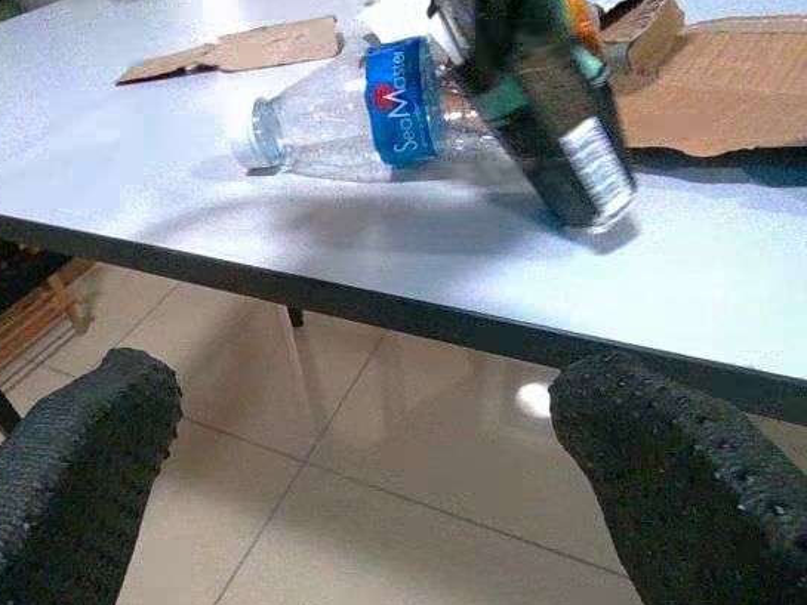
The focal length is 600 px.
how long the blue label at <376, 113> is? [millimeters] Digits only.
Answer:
48
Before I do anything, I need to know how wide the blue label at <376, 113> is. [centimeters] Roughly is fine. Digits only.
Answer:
3
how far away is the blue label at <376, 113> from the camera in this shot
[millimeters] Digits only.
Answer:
240
